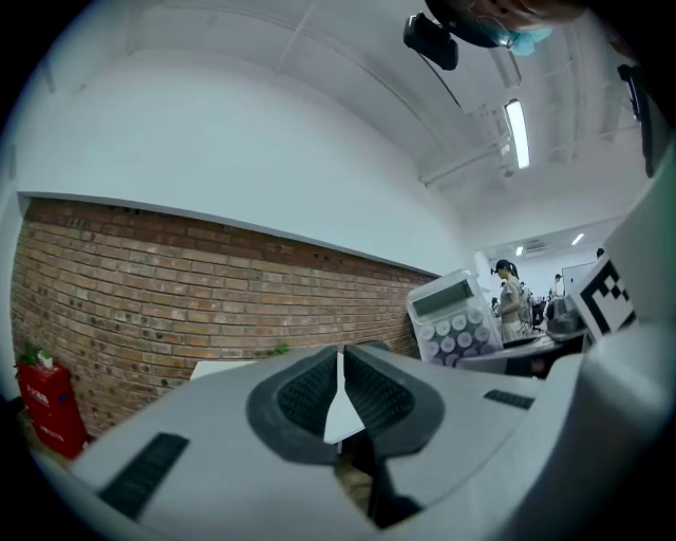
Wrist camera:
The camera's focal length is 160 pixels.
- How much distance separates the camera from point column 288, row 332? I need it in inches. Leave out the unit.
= 32.5
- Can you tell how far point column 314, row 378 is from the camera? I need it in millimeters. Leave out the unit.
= 77
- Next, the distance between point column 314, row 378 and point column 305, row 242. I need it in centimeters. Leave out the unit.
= 93.9
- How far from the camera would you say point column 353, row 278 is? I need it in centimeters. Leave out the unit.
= 114.2
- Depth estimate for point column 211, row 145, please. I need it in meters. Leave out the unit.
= 0.551
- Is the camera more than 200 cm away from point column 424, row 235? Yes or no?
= no
